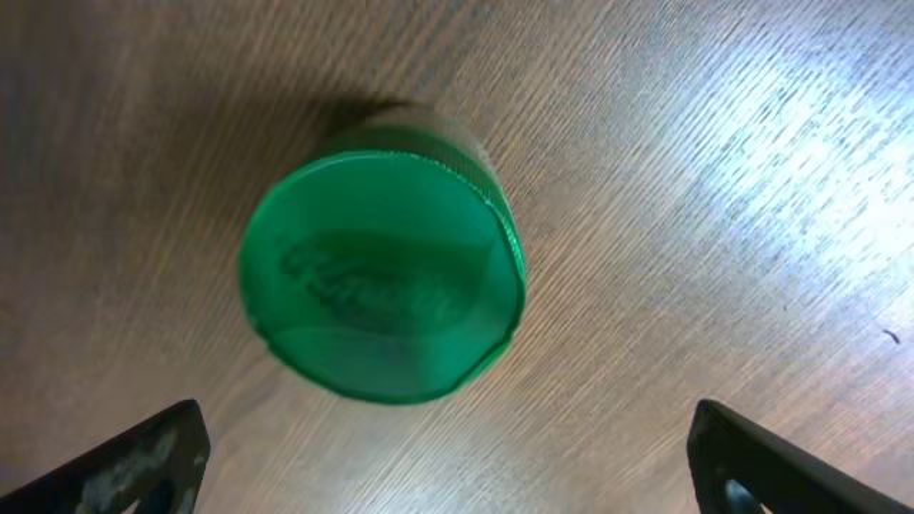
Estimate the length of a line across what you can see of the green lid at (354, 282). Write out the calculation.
True size: about 6.5 cm
Opposite edges: (255, 328), (508, 211)
Size in the image = sqrt((508 - 255)^2 + (328 - 211)^2) = 279 px
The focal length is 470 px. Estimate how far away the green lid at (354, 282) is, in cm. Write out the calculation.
Distance = focal length * true size / size in the image = 470 * 6.5 / 279 = 10.9 cm
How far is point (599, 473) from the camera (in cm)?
24.6
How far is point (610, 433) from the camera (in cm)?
23.5
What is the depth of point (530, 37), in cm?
16.1
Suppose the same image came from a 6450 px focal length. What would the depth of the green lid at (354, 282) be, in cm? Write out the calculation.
Distance = focal length * true size / size in the image = 6450 * 6.5 / 279 = 150.3 cm
